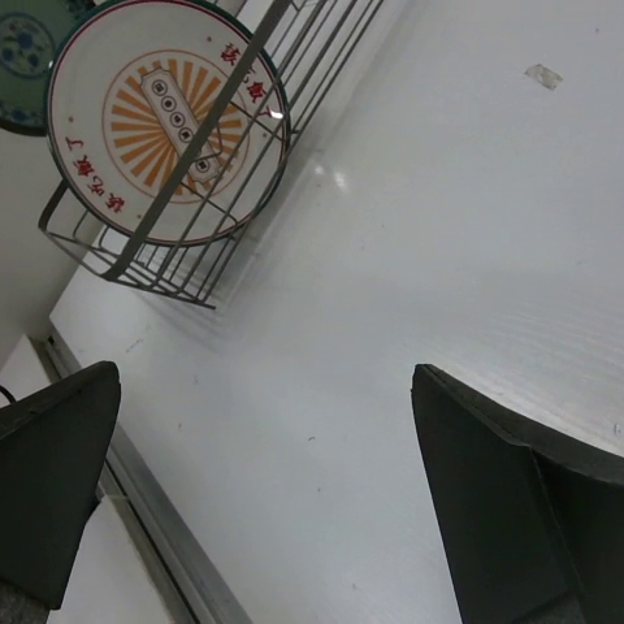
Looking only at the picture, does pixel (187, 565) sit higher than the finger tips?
No.
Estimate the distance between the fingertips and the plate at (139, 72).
That's about 34.8 centimetres.
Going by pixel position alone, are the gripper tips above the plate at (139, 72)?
No.
